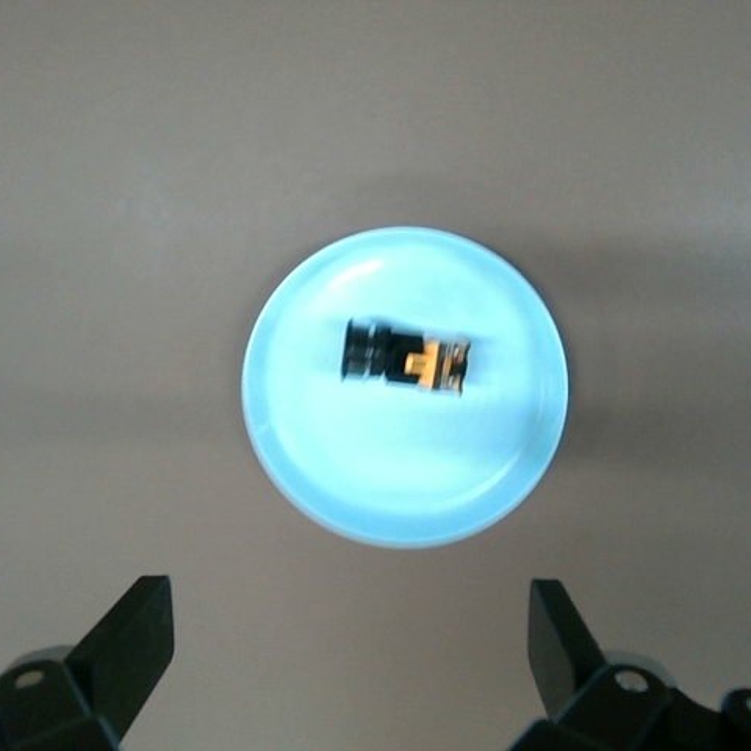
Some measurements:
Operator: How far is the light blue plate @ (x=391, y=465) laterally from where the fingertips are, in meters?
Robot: right by 0.012 m
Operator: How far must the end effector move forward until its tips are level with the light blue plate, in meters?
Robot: about 0.203 m
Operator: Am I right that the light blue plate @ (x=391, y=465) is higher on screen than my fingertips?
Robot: yes
